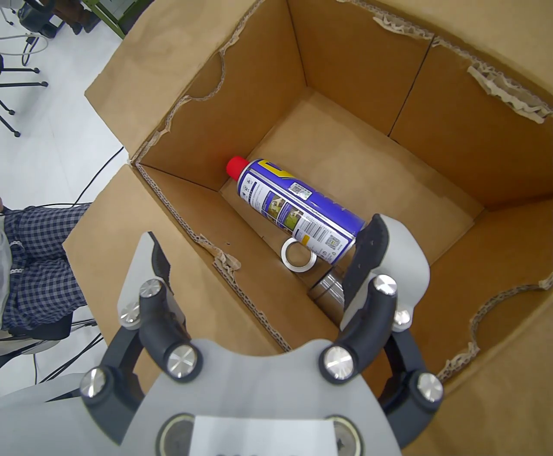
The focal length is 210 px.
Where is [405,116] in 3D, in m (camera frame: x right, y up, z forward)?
(0.148, 0.109, 0.203)

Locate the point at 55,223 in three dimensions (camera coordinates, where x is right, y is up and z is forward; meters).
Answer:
(-0.660, -0.007, 0.632)

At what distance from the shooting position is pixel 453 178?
0.728 ft

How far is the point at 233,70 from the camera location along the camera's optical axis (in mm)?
206

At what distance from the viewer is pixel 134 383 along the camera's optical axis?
70 mm

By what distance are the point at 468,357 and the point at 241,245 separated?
200 millimetres

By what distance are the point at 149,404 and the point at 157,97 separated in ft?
0.783

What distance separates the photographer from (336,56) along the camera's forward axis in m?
0.205

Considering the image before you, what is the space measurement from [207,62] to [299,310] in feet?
0.831

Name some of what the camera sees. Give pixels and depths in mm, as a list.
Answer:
- can (297,206): 235 mm
- open box (258,87): 243 mm
- metal cylinder (331,293): 227 mm

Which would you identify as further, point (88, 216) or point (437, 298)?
point (88, 216)

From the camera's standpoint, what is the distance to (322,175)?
291mm

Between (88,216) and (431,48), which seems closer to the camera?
(431,48)

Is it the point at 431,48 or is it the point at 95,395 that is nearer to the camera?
the point at 95,395

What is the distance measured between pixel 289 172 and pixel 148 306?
0.265 metres

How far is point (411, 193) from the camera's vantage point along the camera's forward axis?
24.8 cm

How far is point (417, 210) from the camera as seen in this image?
24.4 centimetres

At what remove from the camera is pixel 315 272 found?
28.1 cm
